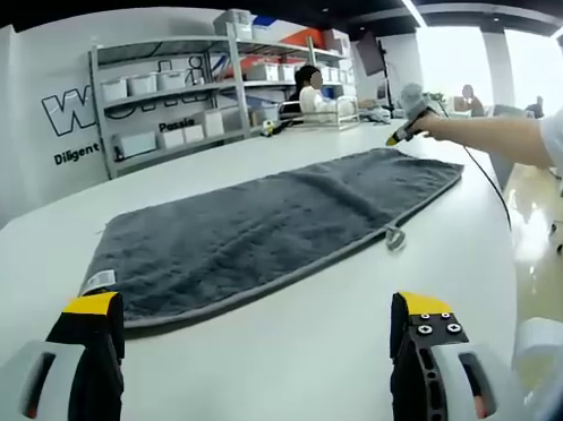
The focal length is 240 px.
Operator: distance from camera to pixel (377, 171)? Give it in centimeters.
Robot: Around 47.0 centimeters.
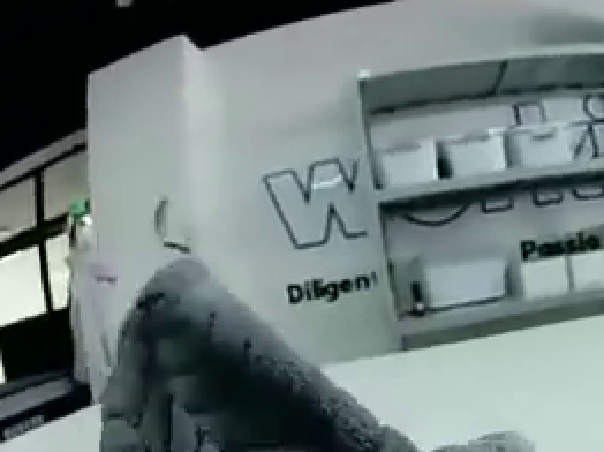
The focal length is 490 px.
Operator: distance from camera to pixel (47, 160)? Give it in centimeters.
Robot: Around 368.9 centimeters.
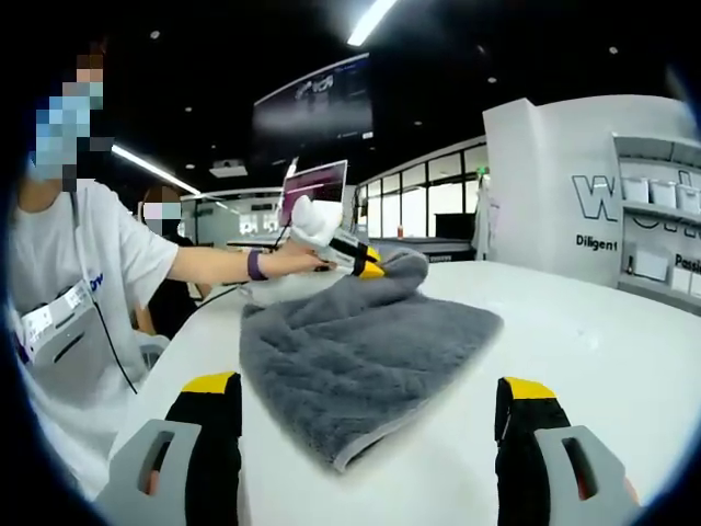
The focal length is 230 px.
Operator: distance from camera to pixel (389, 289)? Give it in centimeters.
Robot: Around 41.8 centimeters.
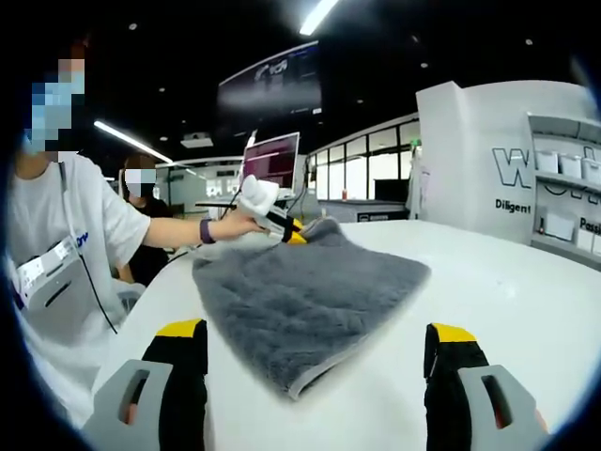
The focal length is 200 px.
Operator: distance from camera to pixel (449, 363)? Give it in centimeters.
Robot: Around 6.1 centimeters.
